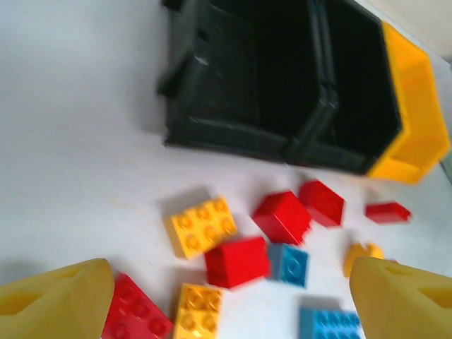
Query: with the gripper stationary, does the yellow brick located at (201, 226) need to move left to line up with it? Reply YES or NO.
Result: NO
Query: In a straight line, is the red brick located at (236, 261) within 5 cm of where the gripper's fingertips are? Reply YES or NO.
Result: NO
